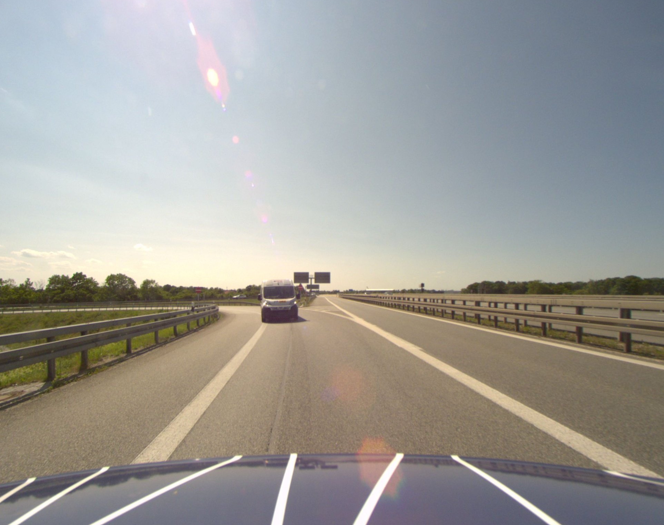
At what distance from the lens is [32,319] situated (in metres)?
54.7

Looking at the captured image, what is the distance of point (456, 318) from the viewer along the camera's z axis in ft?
64.2

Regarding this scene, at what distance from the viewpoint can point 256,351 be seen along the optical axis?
8618 mm

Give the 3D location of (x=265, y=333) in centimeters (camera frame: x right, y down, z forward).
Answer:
(-283, 294, 1265)

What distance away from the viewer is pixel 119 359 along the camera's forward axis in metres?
7.85

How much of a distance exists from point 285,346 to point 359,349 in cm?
228

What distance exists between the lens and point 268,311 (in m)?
16.4

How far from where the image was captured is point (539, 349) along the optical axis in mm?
8910

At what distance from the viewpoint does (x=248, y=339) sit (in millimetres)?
11136

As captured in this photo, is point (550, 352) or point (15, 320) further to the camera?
point (15, 320)

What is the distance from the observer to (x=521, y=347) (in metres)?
9.09

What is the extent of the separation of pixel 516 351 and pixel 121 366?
10.00 meters

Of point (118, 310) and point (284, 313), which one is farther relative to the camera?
point (118, 310)

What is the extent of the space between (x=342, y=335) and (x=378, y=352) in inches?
130

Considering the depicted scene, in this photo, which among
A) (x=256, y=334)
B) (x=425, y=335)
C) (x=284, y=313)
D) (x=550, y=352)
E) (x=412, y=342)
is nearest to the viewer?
(x=550, y=352)

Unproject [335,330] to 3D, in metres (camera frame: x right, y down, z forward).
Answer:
(0.09, 2.90, 13.43)

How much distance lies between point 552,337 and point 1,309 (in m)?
104

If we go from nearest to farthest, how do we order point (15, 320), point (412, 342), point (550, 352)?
point (550, 352), point (412, 342), point (15, 320)

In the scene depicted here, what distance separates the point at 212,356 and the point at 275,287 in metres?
10.0

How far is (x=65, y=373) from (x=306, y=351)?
228 inches

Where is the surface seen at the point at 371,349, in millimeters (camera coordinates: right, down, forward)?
(1056, 2460, 8891)

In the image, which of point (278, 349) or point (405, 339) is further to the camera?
point (405, 339)

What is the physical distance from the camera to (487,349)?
8.91 m
